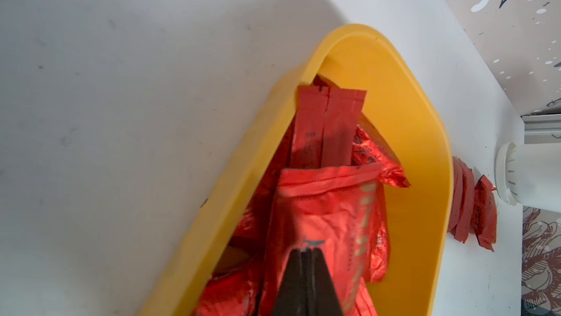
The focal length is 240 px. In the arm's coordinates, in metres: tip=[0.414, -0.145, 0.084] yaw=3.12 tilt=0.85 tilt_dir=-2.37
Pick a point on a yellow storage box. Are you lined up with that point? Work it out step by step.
Yellow storage box: pixel (356, 59)
Going straight down, the gripper lands at: (258, 229)
Offset right in the picture: about 0.056 m
Offset up in the picture: about 0.095 m
Picture right, in the arm's axes = (cos(yaw), sin(yaw)) = (cos(3.12), sin(3.12)) = (-1.000, 0.022)
Picture up, in the arm's axes = (-sin(yaw), cos(yaw)) = (-0.022, -1.000)
Move = offset right * picture right + offset up * picture up = 0.056 * (-1.000, 0.022) + 0.095 * (-0.022, -1.000) = (-0.058, -0.094) m
Target = tip + move = (0.414, -0.145) + (-0.058, -0.094) = (0.356, -0.239) m
Length of the move = sqrt((-0.058)^2 + (-0.094)^2) = 0.110 m
Lined up (within 0.02 m)? 0.110 >= 0.02, so no
